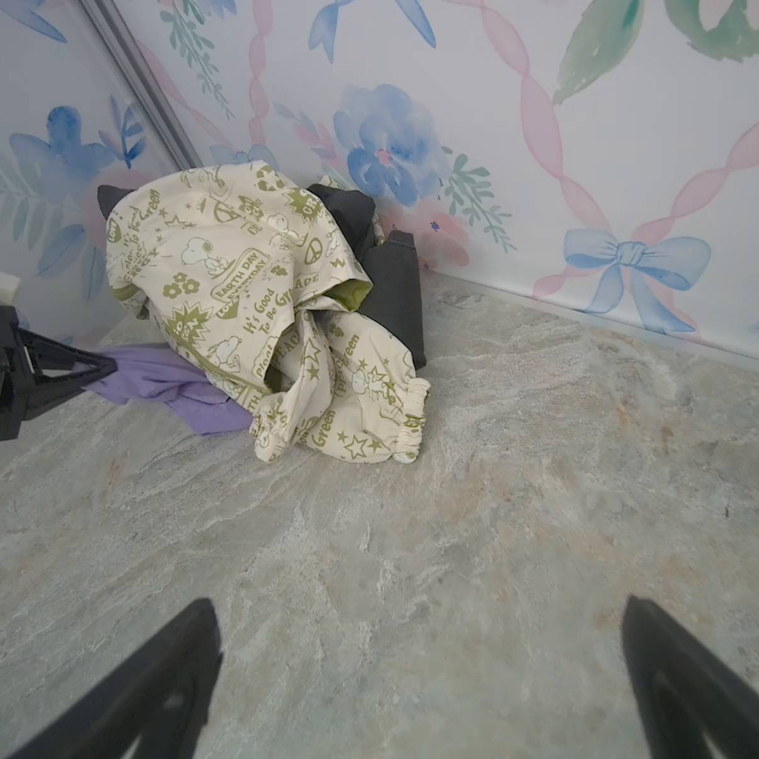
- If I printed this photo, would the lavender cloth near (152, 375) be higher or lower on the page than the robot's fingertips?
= Higher
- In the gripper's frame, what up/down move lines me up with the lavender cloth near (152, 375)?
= Down by 104 millimetres
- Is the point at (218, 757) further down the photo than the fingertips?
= Yes
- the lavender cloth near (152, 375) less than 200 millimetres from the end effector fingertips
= No
